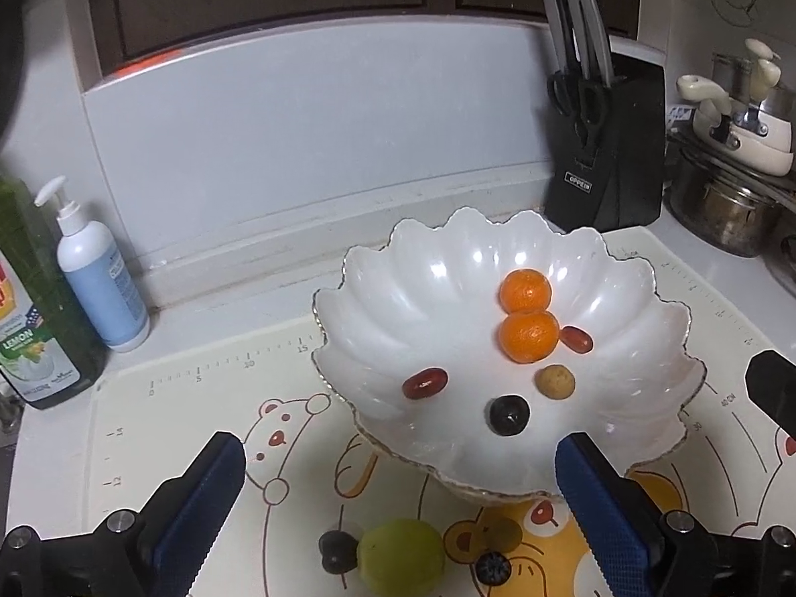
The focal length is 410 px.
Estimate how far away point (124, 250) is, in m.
0.36
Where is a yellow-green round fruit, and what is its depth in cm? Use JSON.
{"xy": [403, 555], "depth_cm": 18.7}
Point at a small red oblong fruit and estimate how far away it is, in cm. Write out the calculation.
Location: (432, 380)
Opposite edges: (404, 395), (447, 373)
Apparent size = sqrt((447 - 404)**2 + (395 - 373)**2) = 48 px
Actual size ~ 3.5 cm
Depth = focal length * actual size / apparent size = 410 * 3.5 / 48 = 29.9 cm
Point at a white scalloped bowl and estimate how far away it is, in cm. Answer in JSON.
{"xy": [413, 304], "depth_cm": 36.4}
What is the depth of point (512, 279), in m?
0.35
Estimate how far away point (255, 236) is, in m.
0.42
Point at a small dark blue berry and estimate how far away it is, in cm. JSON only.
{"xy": [336, 546], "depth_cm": 20.7}
